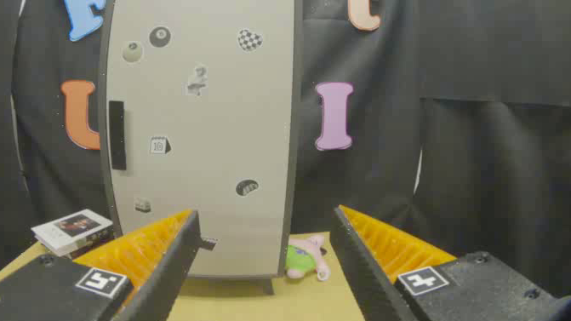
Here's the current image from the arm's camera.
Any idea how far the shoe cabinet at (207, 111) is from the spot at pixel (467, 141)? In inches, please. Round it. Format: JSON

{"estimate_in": 38}

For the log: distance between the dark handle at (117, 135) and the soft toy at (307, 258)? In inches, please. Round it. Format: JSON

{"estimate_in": 24}

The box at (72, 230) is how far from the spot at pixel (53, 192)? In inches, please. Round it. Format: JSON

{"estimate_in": 15}

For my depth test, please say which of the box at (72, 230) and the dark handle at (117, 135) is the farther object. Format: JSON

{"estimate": "box"}

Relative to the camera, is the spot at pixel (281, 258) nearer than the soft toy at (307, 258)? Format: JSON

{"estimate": true}

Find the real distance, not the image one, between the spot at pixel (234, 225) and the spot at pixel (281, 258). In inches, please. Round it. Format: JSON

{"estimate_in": 6}

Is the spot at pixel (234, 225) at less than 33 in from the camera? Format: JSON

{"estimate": true}

